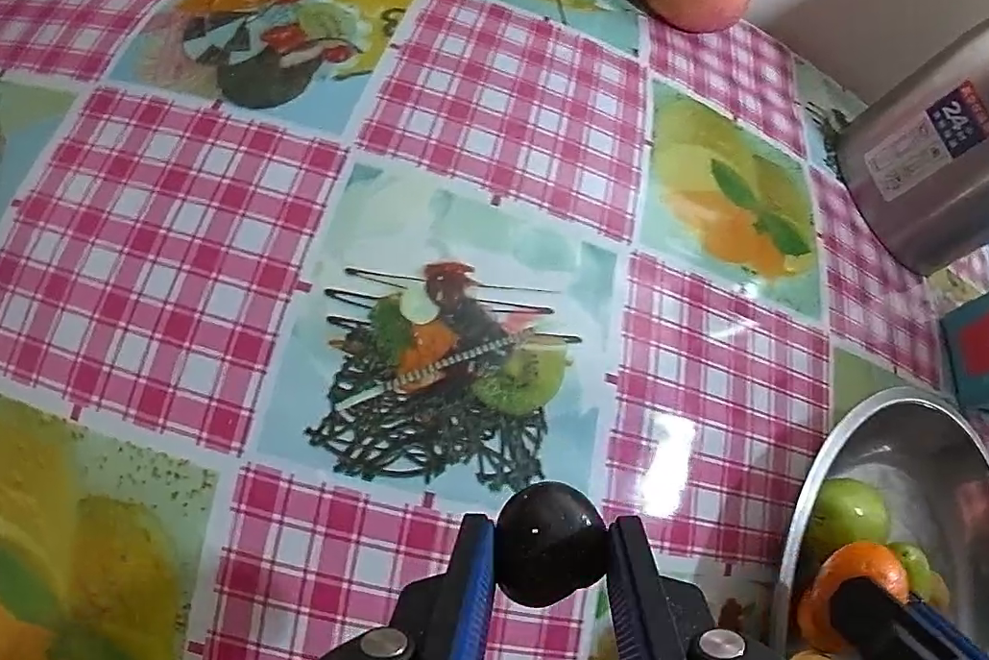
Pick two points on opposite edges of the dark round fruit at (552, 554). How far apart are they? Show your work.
Real size ~ 2.5 cm
Edges: (519, 490), (572, 594)
Size in the image = sqrt((572 - 519)**2 + (594 - 490)**2) = 117 px
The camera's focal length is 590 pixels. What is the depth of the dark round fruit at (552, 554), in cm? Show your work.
Depth = focal length * real size / size in the image = 590 * 2.5 / 117 = 12.6 cm
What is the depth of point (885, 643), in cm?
12.5
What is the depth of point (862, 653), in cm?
13.3
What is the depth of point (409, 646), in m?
0.079
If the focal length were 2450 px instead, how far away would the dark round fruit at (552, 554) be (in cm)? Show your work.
Depth = focal length * real size / size in the image = 2450 * 2.5 / 117 = 52.4 cm
